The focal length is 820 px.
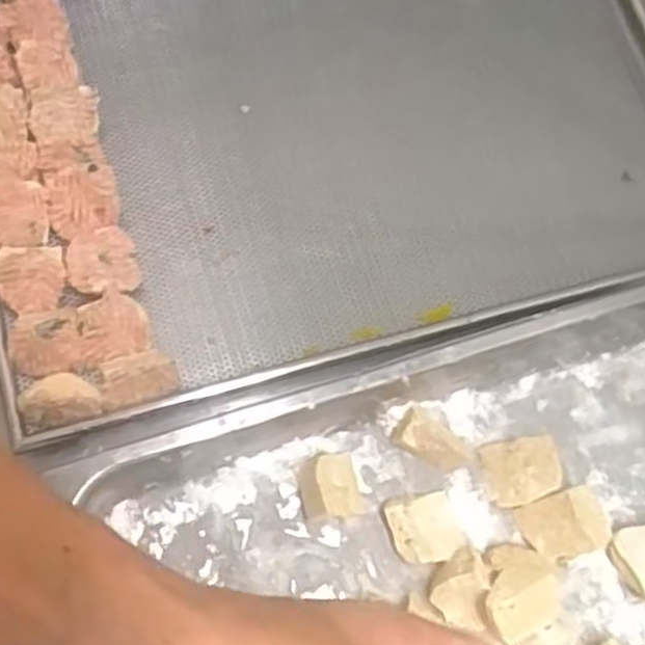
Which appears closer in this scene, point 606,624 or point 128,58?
point 606,624

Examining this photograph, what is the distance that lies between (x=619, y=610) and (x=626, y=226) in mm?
315

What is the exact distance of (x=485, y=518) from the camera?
0.614 metres

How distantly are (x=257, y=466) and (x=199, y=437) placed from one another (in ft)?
0.228

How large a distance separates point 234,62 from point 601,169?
33.9 cm

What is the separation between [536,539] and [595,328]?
16.9 cm

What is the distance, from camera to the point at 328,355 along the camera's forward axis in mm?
625

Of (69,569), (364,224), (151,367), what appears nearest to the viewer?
(69,569)

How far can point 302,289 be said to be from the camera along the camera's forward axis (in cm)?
67.2

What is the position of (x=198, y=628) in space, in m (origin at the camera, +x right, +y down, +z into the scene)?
(-0.036, 0.090, 0.239)

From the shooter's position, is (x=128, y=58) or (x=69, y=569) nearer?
(x=69, y=569)

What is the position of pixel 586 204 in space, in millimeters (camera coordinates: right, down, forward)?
(226, -102, 737)

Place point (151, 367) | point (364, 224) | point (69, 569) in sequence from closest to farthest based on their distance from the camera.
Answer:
point (69, 569)
point (151, 367)
point (364, 224)

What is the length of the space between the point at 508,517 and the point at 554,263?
22.5 centimetres

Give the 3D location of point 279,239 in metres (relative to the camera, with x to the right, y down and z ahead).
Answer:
(-0.036, -0.069, 0.684)

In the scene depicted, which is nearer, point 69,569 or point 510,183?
point 69,569

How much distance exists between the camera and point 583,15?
31.20 inches

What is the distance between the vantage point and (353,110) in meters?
0.729

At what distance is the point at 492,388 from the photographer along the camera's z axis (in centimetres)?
65.9

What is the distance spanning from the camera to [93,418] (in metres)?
0.586

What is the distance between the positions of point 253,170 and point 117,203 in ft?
0.405

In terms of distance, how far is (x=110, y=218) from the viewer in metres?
0.652

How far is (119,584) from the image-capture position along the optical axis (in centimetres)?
25.0
